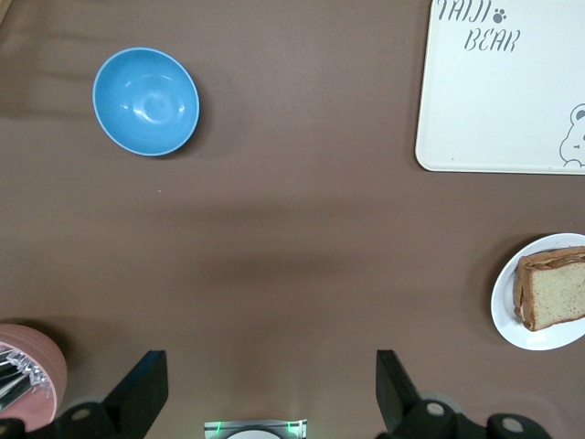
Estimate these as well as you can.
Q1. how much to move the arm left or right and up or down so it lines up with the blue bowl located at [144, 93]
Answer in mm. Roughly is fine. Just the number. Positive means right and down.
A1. [-198, -212]

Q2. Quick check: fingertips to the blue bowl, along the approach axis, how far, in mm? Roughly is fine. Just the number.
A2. 341

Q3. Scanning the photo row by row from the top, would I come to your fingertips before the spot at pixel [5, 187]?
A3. no

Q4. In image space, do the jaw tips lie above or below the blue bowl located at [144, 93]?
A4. below

